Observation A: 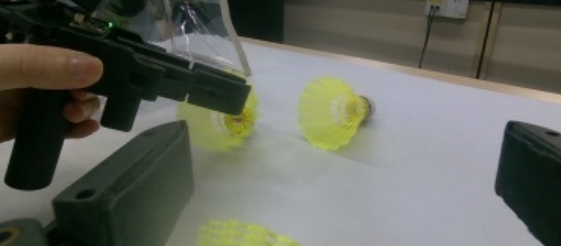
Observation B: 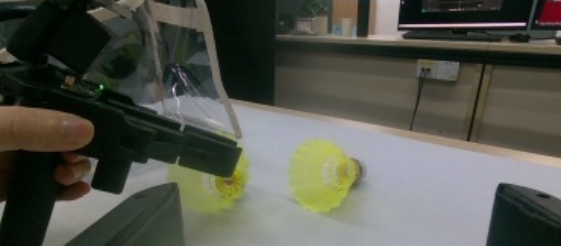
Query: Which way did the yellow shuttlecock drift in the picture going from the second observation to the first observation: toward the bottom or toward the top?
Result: toward the top
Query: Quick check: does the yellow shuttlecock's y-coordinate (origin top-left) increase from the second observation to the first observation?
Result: no
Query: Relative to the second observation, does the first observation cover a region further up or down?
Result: down
